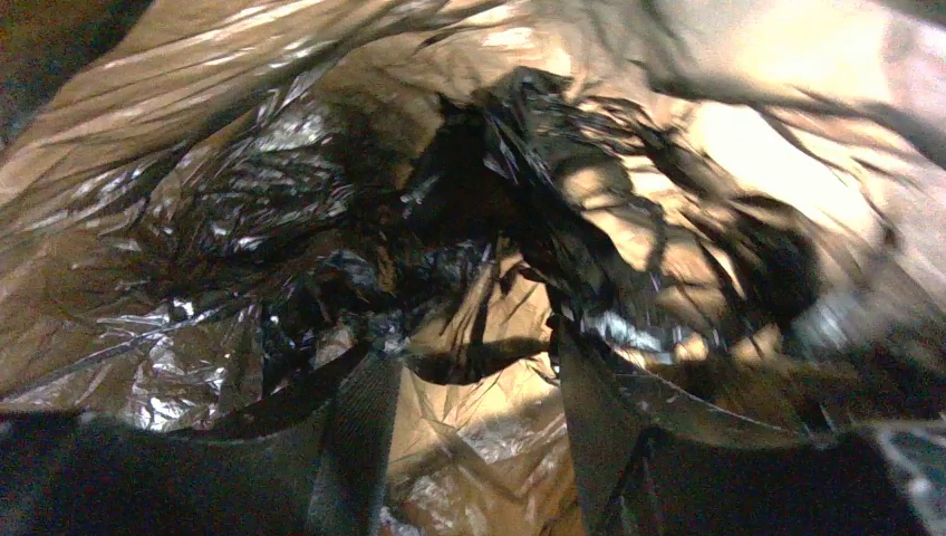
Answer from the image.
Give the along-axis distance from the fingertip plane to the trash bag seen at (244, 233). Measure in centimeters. 2.0 centimeters more.
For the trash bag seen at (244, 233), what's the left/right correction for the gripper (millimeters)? 72 millimeters left or so.
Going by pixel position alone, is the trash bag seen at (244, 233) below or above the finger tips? The trash bag seen at (244, 233) appears above the finger tips in the picture.
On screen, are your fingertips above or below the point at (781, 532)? The fingertips appear above the point at (781, 532) in the photo.
